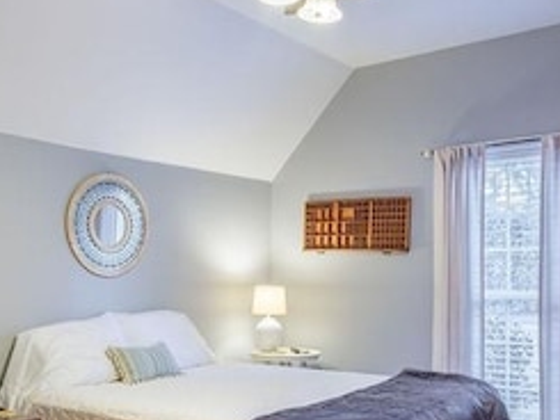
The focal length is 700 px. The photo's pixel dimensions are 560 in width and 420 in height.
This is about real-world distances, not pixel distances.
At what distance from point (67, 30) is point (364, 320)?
2.85 m

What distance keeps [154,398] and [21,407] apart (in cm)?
77

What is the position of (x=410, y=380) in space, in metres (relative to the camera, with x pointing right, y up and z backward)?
(0.67, -0.88, -3.53)

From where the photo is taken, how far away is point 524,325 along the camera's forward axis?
443 cm

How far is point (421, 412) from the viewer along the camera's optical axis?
113 inches

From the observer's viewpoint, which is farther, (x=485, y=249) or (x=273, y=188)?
(x=273, y=188)

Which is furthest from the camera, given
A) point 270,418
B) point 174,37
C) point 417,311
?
point 417,311

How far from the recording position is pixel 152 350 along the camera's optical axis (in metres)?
3.81

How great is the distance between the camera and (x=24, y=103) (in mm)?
3637

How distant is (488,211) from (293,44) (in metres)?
1.66

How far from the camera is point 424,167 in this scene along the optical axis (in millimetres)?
4899

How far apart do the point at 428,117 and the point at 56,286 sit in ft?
8.89

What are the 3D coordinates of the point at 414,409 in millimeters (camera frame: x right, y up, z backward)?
(564, -844, -2876)

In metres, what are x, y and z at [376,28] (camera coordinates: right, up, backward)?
(0.58, 1.09, -4.40)

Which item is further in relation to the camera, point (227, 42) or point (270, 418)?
point (227, 42)

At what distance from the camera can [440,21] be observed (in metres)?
4.28

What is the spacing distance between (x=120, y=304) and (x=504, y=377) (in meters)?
2.50

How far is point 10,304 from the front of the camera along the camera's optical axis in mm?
3635

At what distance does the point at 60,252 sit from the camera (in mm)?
3926

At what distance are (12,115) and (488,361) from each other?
325 cm

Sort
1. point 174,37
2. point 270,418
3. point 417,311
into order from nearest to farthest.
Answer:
point 270,418
point 174,37
point 417,311

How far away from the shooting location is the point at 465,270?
459 cm

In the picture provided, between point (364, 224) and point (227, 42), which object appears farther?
point (364, 224)
